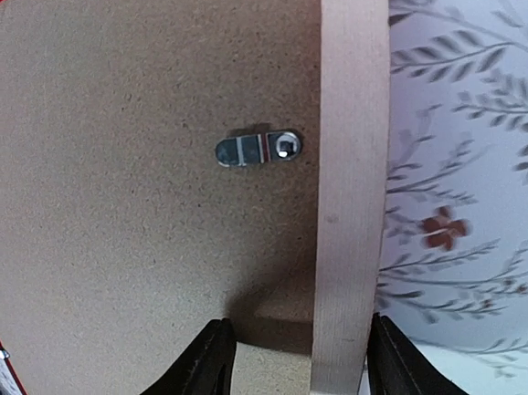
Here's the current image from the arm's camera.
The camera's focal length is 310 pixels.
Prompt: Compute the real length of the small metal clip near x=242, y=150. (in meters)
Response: about 0.026 meters

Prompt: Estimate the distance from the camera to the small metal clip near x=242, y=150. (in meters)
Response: about 0.090 meters

